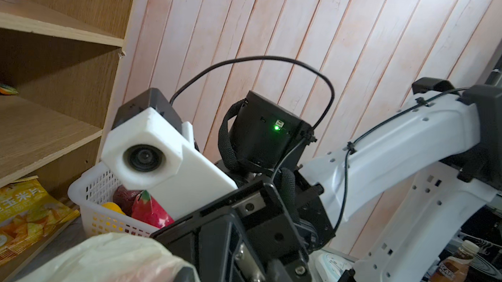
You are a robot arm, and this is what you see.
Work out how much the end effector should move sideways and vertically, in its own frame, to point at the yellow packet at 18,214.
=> Left: 318 millimeters, down: 180 millimeters.
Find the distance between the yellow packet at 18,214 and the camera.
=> Approx. 371 millimeters.
